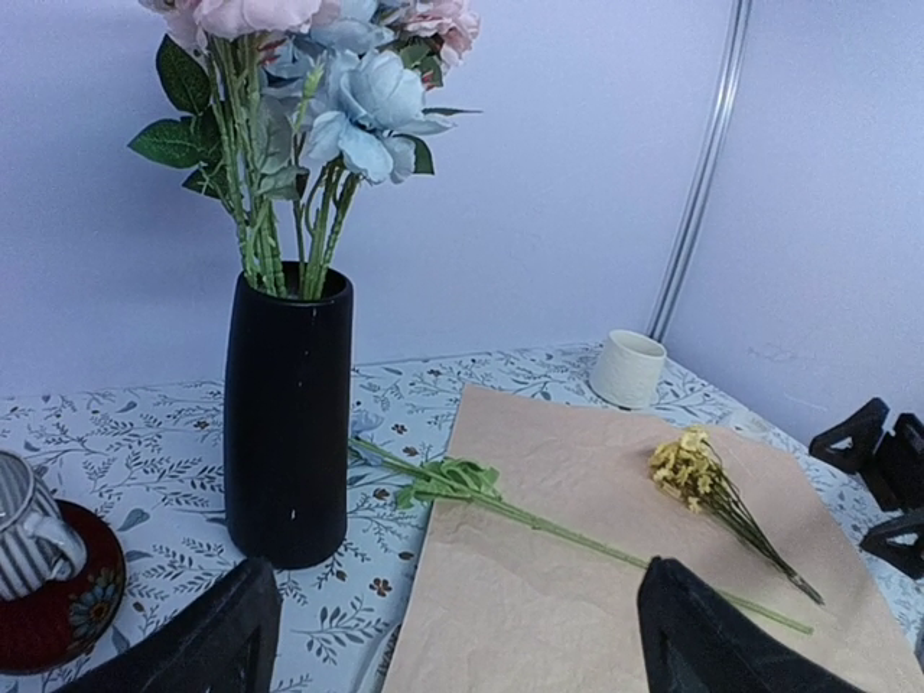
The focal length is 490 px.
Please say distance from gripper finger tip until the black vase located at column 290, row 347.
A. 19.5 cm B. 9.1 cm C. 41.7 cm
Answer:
A. 19.5 cm
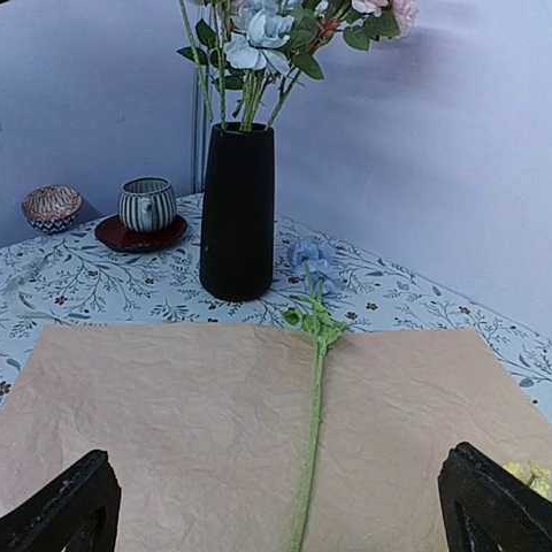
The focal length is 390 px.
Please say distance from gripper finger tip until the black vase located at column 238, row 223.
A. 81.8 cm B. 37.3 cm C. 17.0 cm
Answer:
B. 37.3 cm
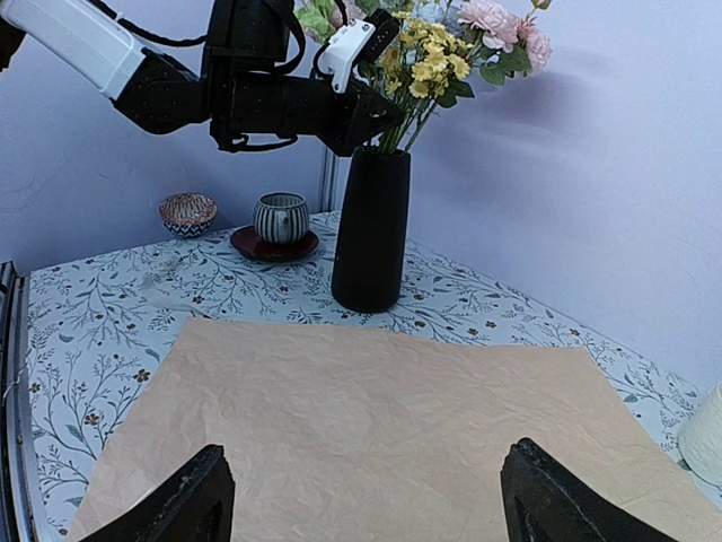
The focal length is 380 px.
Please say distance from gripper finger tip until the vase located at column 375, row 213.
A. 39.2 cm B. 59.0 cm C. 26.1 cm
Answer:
A. 39.2 cm
